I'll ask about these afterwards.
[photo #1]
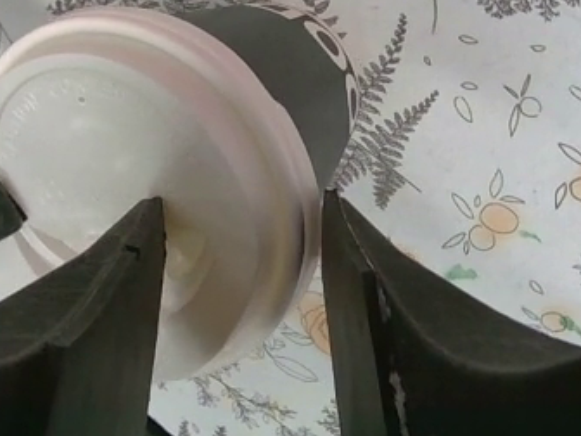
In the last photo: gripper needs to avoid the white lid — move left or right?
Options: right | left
right
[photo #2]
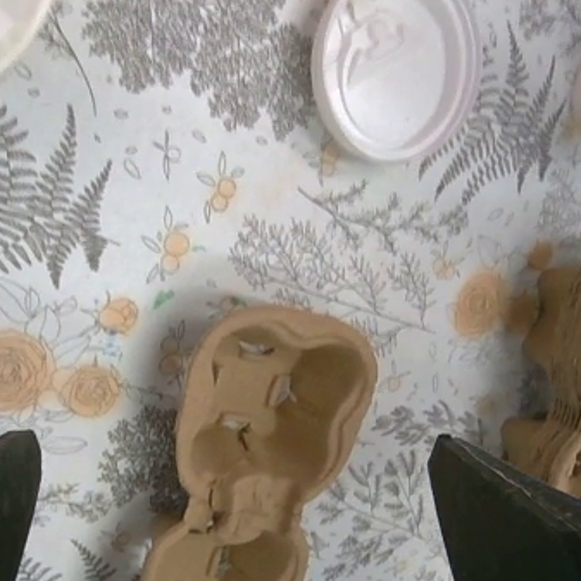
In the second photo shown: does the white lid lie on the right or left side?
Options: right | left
right
